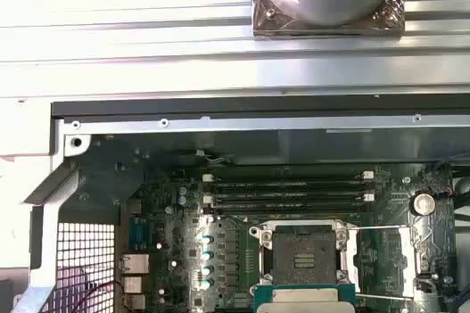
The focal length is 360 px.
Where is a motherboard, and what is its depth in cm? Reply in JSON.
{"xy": [218, 231], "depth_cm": 33.7}
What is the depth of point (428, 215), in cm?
33.4
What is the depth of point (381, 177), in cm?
33.8
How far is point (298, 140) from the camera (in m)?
0.26
